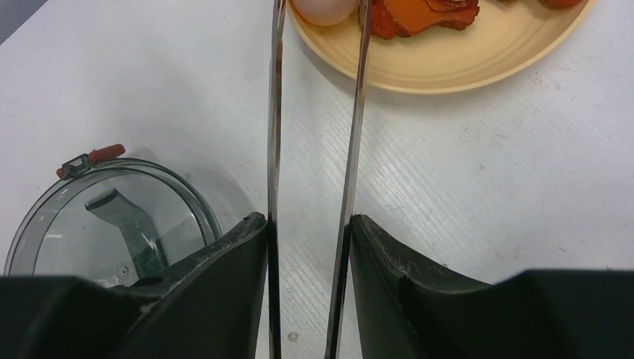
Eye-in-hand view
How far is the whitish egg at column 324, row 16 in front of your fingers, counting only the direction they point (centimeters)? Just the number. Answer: 13.0
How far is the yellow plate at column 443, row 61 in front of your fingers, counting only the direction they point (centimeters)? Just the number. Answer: 11.4
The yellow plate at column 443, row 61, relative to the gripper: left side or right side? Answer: right
